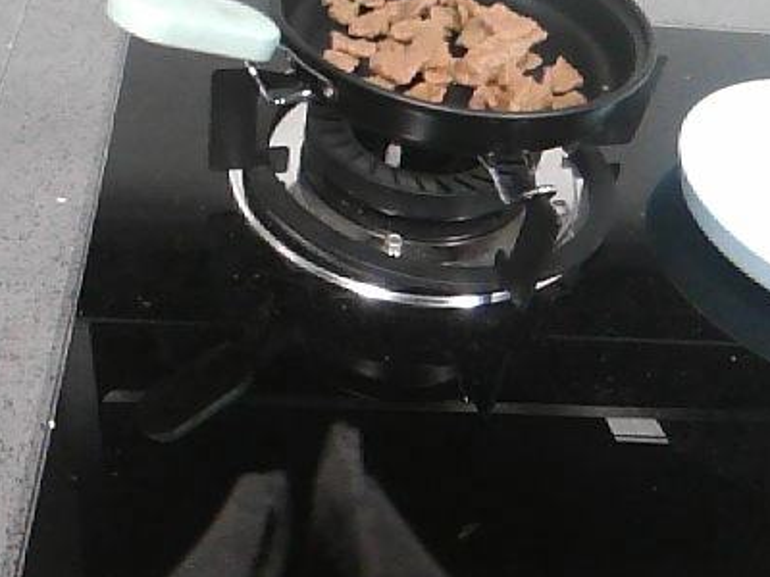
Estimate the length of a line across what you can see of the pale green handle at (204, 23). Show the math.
True size ≈ 6.1 cm
Edges: (109, 2), (278, 40)
Apparent size = sqrt((278 - 109)^2 + (40 - 2)^2) = 173 px
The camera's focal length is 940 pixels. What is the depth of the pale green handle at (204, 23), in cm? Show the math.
Depth = focal length * true size / apparent size = 940 * 6.1 / 173 = 33.1 cm
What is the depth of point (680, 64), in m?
0.571
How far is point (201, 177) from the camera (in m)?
0.448
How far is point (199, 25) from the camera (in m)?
0.320
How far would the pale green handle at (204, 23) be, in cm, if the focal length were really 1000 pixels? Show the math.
Depth = focal length * true size / apparent size = 1000 * 6.1 / 173 = 35.3 cm
